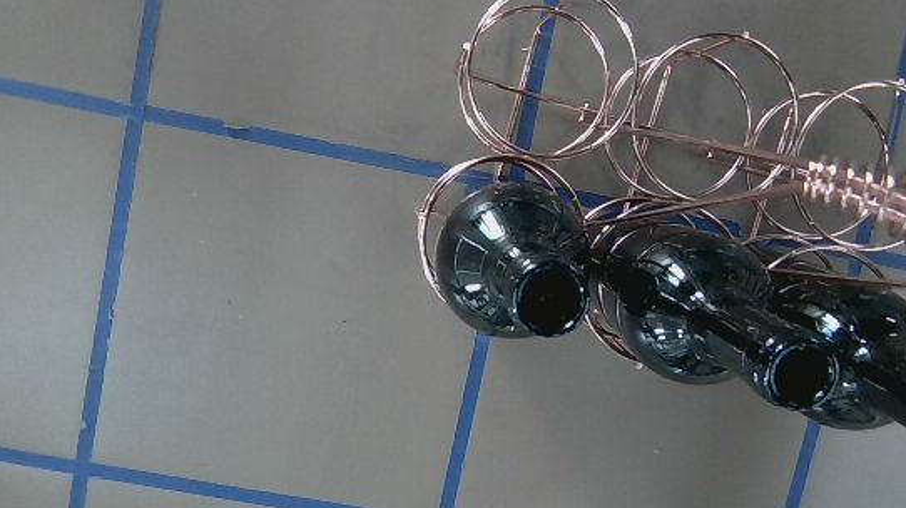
[request] How wide does the bottle mouths near 552,301 measure? Reply in plain English.
[reply] It's about 24 mm across.
